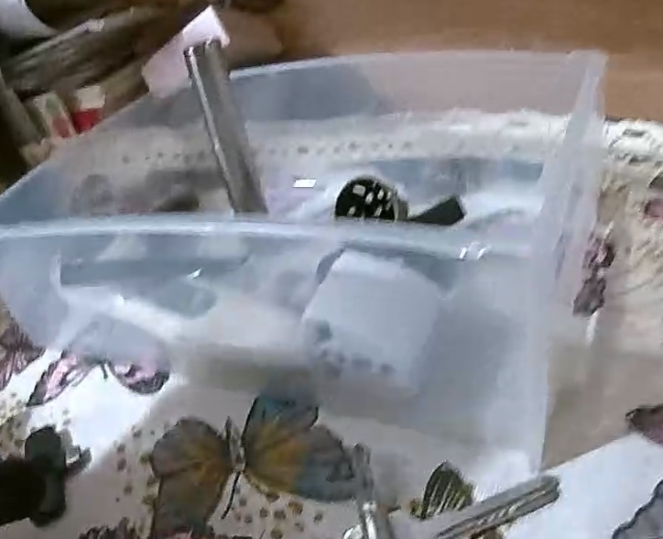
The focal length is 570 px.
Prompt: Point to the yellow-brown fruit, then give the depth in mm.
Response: This image doesn't seem to have a yellow-brown fruit in it.

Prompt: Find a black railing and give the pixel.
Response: This photo doesn't show any black railing.

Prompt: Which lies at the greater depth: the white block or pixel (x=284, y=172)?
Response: pixel (x=284, y=172)

